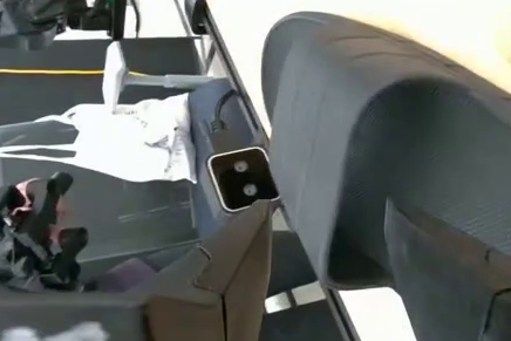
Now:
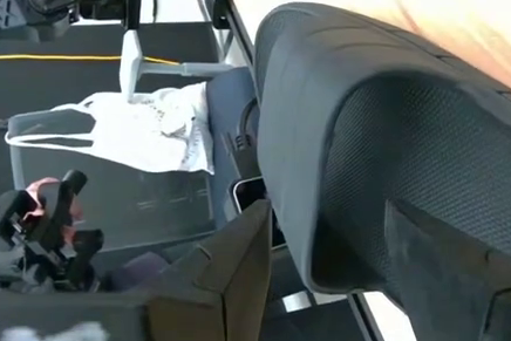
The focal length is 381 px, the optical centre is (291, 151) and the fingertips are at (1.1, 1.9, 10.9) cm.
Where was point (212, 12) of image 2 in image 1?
[192, 23]
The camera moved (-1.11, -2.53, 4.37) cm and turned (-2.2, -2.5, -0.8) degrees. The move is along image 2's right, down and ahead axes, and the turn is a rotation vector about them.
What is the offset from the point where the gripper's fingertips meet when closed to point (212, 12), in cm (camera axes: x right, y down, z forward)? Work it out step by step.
In image 1: (192, 23)
Lens distortion: small
With the camera's turn undone = (192, 23) rotated by (2.2, 2.5, 0.8) degrees = (210, 7)
Shift in y = 7 - 12 = -5 px, too small to triangulate
Depth ~ 31.0 cm
Right of the camera = (x - centre x) * depth / focal length = (212 - 291) * 31.0 / 381 = -6.4 cm
Down from the camera = (y - centre y) * depth / focal length = (12 - 151) * 31.0 / 381 = -11.3 cm
From the fingertips = (right, down, depth) - fingertips = (-6.4, -11.3, 31.0) - (1.1, 1.9, 10.9) = (-7.5, -13.2, 20.1) cm
Between the fingers? no
